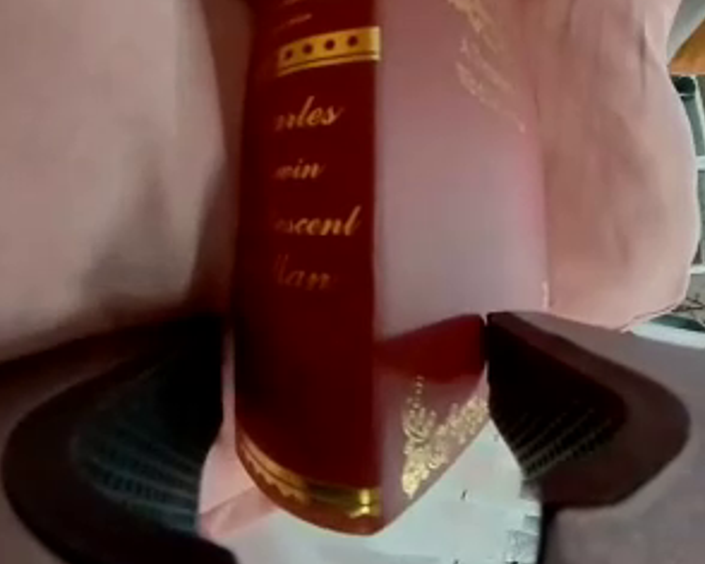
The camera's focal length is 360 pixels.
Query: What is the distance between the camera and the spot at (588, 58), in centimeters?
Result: 22.5
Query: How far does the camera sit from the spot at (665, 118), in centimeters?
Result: 22.3
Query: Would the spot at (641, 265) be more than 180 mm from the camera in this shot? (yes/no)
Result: Yes
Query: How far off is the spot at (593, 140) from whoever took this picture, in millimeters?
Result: 239
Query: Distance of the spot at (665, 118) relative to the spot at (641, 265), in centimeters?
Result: 12.5
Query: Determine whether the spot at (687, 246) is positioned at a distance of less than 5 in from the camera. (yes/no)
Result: No
